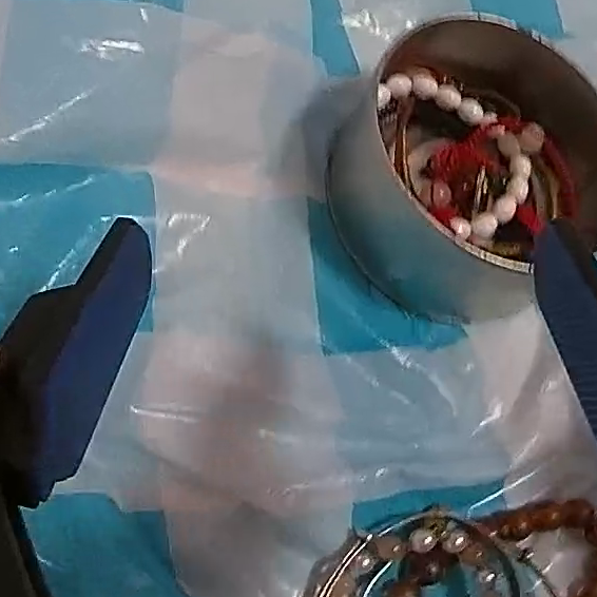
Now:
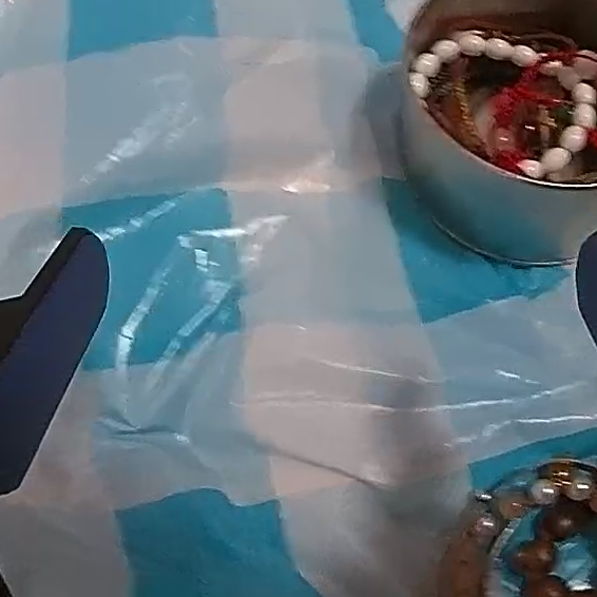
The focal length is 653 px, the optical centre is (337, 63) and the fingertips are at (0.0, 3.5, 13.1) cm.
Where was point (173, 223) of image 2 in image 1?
[92, 200]
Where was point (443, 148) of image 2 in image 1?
[385, 185]
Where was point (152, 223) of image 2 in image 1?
[70, 196]
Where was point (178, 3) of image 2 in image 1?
out of view
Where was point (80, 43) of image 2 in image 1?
out of view
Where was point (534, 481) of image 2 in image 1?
[412, 529]
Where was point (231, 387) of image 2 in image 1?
[133, 390]
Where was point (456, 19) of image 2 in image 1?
[419, 56]
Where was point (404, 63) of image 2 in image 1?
[362, 89]
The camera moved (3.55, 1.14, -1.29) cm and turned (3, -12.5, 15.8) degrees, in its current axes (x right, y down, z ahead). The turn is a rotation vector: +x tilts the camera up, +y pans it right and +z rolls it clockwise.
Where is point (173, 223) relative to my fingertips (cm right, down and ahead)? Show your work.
In image 1: (92, 200)
Lens distortion: large, but it mostly cancels out here
With the camera's turn undone = (92, 200) rotated by (-3, 12.5, -15.8) degrees = (289, 269)
Disparity in x = 289 - 173 = 116 px
Pixels from centre = 289 - 337 = -48 px
Depth = (focal length * move right - pixels from centre * move ahead) / disparity = (653 * 3.55 - (-48) * (-1.29)) / 116 = (2318.15 - 61.92) / 116 = 2256.23 / 116 = 19.5 cm
Right of the camera ≈ -5.1 cm
Down from the camera ≈ 5.0 cm
Offset = (right, down, depth) - fingertips = (-5.1, 5.0, 19.5) - (0.0, 3.5, 13.1) = (-5.1, 1.5, 6.4) cm
If I closed now, would that point be between the fingertips? no
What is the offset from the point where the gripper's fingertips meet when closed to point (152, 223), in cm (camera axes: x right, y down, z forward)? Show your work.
In image 1: (70, 196)
Lens distortion: large, but it mostly cancels out here
With the camera's turn undone = (70, 196) rotated by (-3, 12.5, -15.8) degrees = (269, 270)
Disparity in x = 269 - 152 = 117 px
Pixels from centre = 269 - 337 = -68 px
Depth = (focal length * move right - pixels from centre * move ahead) / disparity = (653 * 3.55 - (-68) * (-1.29)) / 117 = (2318.15 - 87.72) / 117 = 2230.43 / 117 = 19.1 cm
Right of the camera ≈ -5.7 cm
Down from the camera ≈ 4.9 cm
Offset = (right, down, depth) - fingertips = (-5.7, 4.9, 19.1) - (0.0, 3.5, 13.1) = (-5.7, 1.4, 6.0) cm
If I closed now, would that point be between the fingertips? no
